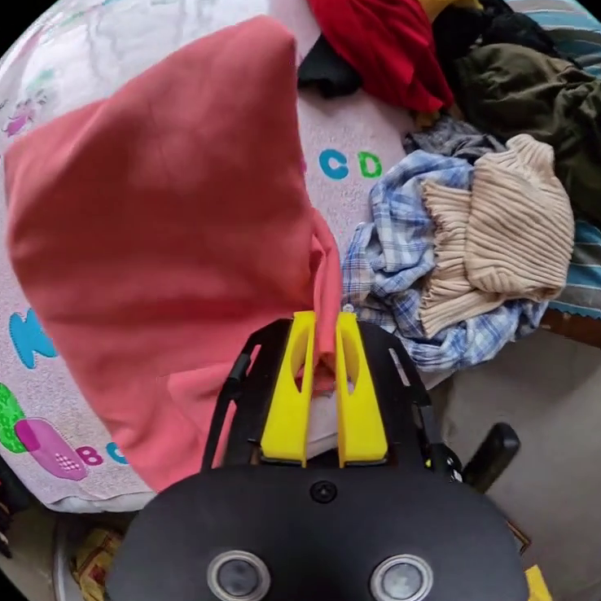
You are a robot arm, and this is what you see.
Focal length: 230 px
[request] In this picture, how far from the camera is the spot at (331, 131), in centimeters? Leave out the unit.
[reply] 27.5
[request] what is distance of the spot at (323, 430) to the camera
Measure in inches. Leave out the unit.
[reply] 13.4
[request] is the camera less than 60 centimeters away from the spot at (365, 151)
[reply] Yes.
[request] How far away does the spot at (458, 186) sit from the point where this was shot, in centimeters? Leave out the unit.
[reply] 27.1
